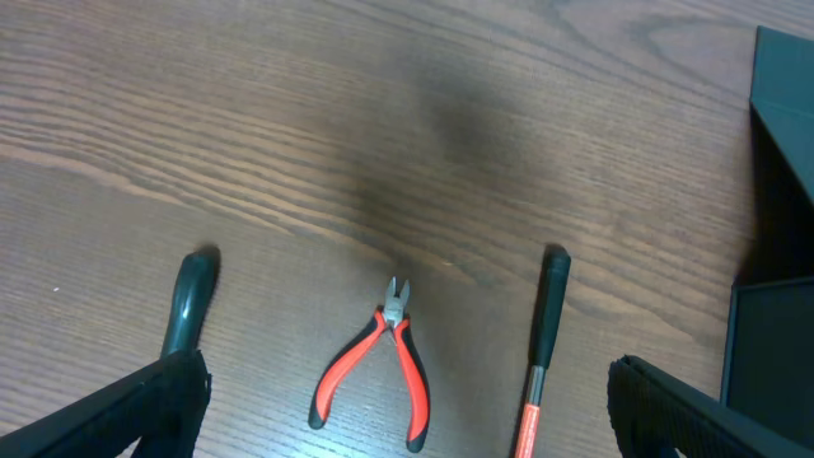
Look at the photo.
1. If you rotated the image a full 360 degrees, which side of the black handle at pixel (199, 269) would the curved black-and-red handle at pixel (351, 354) be on, left or right?
Right.
2. Reading the image from right to left, which do you come to first, the curved black-and-red handle at pixel (351, 354) or the black handle at pixel (199, 269)?
The curved black-and-red handle.
3. If y grows downward from the top of the photo, does the black handle at pixel (199, 269) have a smaller y than the curved black-and-red handle at pixel (351, 354)?
Yes.
